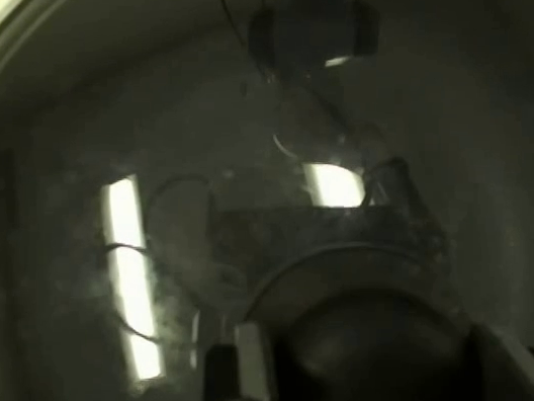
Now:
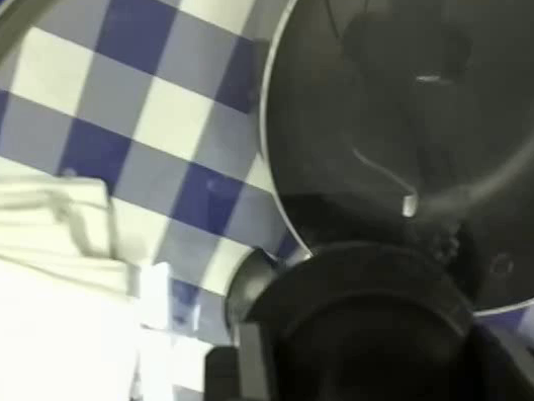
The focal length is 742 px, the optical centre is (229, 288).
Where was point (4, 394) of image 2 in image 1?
out of view
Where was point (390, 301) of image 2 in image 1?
moved
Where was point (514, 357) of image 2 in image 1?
on the gripper
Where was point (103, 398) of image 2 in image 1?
out of view
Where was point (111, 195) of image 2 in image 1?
out of view
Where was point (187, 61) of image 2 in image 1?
out of view
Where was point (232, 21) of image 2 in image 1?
out of view
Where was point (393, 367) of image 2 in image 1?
moved
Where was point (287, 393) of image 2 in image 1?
on the gripper
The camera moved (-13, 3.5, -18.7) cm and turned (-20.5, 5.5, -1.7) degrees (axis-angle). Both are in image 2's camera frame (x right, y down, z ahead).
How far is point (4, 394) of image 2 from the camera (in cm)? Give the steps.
Same point in image 1: out of view, so can't triangulate
Depth ≈ 52.8 cm
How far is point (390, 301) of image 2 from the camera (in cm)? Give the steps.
Same point in image 1: it moved, so can't triangulate
Depth ≈ 15.7 cm
